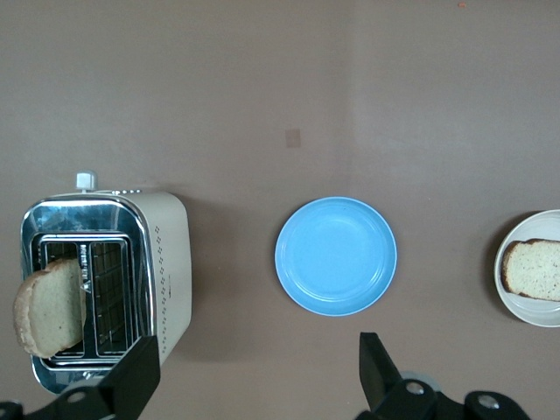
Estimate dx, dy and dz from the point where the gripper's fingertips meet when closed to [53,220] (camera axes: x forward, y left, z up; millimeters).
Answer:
(221, 252, 54)

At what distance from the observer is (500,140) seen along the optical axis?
55.4cm

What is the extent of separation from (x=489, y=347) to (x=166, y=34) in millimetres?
759

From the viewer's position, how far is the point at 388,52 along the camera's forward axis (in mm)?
542

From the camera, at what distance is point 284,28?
1.768 feet

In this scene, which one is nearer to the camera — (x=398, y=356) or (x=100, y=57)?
(x=100, y=57)

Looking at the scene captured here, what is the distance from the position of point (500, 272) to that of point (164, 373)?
603 millimetres

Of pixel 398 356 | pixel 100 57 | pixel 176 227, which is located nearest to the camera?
pixel 176 227

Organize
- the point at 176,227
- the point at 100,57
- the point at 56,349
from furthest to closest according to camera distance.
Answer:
the point at 100,57, the point at 176,227, the point at 56,349

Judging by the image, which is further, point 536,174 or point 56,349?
point 536,174

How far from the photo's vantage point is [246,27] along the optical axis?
0.539 metres

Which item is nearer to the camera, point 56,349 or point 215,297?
point 56,349

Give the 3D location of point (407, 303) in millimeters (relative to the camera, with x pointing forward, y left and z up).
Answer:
(581, -214, -154)

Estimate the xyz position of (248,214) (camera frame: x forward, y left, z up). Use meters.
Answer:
(0.568, 0.057, -0.002)

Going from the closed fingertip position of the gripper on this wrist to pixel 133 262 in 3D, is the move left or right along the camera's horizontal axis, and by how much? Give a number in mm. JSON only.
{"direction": "left", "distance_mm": 164}

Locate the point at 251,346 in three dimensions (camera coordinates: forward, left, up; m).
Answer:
(0.591, 0.055, -0.233)

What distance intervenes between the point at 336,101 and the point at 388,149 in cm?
11.7

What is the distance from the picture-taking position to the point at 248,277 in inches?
22.78

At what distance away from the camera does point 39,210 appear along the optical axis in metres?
0.384

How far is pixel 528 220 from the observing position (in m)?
0.543

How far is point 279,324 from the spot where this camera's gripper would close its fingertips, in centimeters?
44.1

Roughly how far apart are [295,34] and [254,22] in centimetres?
6.9

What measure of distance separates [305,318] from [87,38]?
58.6 cm

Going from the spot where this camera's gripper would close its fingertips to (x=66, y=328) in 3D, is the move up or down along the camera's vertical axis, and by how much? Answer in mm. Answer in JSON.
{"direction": "down", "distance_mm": 73}

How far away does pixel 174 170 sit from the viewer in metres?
0.562

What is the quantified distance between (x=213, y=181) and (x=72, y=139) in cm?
24.5

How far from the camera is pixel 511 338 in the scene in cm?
58.6
